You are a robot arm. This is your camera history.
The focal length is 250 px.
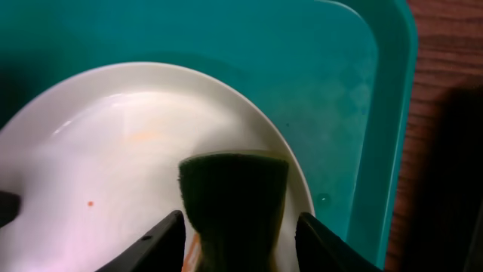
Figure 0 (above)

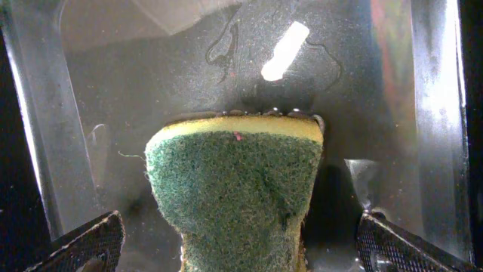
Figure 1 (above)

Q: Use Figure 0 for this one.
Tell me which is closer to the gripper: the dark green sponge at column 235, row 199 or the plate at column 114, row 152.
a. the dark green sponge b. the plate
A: a
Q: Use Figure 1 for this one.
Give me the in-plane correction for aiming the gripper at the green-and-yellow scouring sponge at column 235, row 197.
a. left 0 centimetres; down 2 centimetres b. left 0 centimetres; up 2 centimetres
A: b
